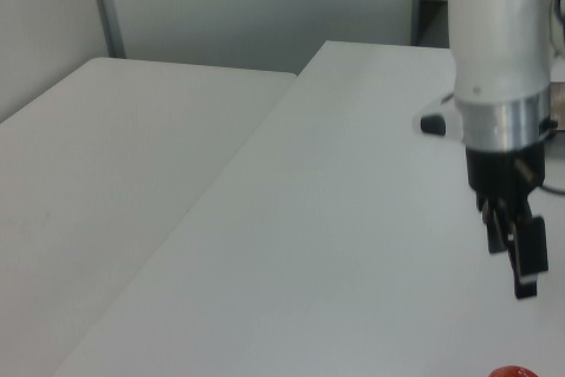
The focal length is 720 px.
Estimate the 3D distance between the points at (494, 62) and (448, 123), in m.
0.09
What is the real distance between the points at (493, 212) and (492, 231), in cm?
8.5
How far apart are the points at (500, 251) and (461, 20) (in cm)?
30.3
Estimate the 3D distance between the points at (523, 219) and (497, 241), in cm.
13.3
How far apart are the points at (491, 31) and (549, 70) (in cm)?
8.7
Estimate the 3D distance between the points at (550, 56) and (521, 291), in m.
0.24
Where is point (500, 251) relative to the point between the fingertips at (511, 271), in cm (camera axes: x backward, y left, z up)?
-3.7, 0.1, 2.2
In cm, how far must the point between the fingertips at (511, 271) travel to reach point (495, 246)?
4.4
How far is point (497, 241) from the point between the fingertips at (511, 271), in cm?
4.5
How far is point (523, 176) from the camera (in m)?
0.70
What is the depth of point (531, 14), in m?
0.62
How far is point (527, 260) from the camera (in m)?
0.72
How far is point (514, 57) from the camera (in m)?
0.64
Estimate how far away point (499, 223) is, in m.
0.74
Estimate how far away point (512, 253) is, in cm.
73.2
